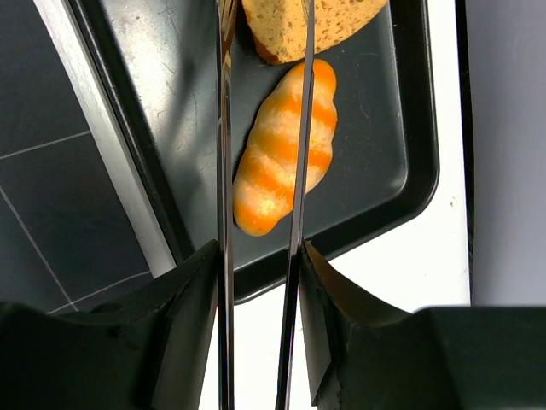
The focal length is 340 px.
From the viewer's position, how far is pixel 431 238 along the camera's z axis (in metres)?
0.357

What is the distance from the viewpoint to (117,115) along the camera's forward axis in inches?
7.34

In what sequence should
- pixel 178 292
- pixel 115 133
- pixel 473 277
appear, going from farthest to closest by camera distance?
pixel 473 277
pixel 115 133
pixel 178 292

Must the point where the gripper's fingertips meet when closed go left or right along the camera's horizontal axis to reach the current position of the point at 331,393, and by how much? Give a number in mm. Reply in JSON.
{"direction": "right", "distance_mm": 19}

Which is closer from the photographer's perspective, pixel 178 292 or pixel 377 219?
pixel 178 292

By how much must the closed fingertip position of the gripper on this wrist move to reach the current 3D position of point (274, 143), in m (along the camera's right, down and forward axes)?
(0.007, -0.061, 0.072)

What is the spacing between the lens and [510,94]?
0.320m

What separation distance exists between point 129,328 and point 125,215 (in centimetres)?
18.1

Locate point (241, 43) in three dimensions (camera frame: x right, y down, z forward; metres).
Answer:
(-0.021, -0.113, 0.225)

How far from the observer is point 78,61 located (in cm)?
18.9

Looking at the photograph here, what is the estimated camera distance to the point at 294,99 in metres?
0.219

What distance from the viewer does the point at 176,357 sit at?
3.12 inches

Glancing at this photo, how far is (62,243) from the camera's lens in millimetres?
206

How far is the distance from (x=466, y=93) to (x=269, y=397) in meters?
0.359

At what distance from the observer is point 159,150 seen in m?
0.219

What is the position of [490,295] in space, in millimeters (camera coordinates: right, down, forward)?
(265, 104, 405)

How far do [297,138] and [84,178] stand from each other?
136mm

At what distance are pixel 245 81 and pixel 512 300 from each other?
0.381 meters

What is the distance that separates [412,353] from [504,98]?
0.381 m

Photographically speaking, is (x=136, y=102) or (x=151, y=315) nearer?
(x=151, y=315)

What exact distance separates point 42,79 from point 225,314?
0.547 ft

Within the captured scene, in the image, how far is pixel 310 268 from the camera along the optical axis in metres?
0.108

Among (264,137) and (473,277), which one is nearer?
(264,137)

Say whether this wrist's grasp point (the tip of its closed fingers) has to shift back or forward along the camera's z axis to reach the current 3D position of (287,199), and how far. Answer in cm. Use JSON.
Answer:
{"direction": "forward", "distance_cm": 8.4}

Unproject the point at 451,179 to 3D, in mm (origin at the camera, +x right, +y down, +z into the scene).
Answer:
(189, -32, 352)

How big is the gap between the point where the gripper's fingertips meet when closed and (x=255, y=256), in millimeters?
122

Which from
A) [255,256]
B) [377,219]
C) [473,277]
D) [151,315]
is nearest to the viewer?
[151,315]
